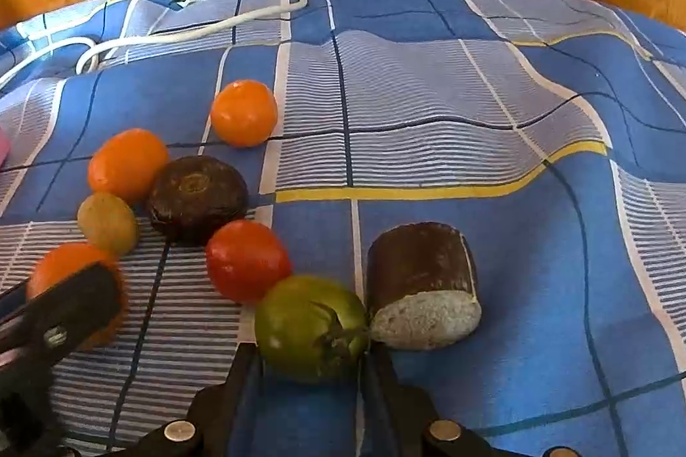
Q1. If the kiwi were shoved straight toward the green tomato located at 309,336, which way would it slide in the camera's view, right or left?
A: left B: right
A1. B

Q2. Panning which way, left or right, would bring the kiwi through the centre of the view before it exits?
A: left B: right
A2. A

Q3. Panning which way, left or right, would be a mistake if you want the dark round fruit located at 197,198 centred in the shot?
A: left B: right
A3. B

